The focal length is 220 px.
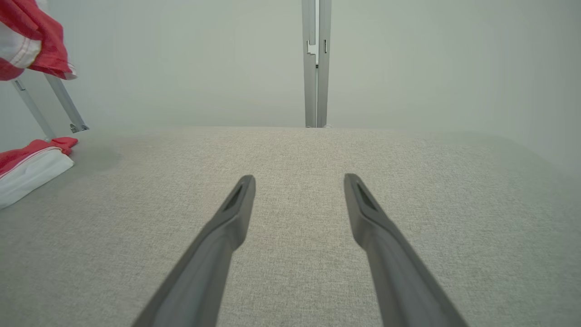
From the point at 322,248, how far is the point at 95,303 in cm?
21.9

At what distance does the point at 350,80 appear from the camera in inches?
27.20

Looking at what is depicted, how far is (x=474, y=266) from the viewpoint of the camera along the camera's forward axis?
0.673ft

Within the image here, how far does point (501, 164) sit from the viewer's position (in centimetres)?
33.8

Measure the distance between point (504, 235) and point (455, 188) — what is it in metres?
0.08

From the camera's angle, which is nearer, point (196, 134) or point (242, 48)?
point (196, 134)

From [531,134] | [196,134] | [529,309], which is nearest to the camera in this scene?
[529,309]

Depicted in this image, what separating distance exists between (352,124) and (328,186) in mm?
524

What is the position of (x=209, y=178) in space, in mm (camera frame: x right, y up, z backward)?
(-116, -24, -325)

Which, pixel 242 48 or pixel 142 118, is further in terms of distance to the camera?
pixel 142 118

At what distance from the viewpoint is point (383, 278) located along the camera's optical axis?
0.07 metres

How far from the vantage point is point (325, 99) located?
740 millimetres

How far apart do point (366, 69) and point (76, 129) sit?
4.091 ft

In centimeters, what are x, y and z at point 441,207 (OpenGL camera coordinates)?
(18.1, -5.4, -26.5)

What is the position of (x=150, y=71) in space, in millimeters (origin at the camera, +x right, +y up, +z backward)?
(-495, 320, -782)

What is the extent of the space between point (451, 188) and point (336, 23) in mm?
538

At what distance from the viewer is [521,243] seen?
8.75 inches

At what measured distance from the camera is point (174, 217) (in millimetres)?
268

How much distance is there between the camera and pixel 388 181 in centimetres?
30.5

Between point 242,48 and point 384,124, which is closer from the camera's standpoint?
point 242,48

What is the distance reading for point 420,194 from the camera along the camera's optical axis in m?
0.28

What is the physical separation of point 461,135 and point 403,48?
1.071 feet

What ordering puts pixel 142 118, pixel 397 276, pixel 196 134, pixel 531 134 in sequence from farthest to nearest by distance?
pixel 142 118 > pixel 531 134 > pixel 196 134 > pixel 397 276
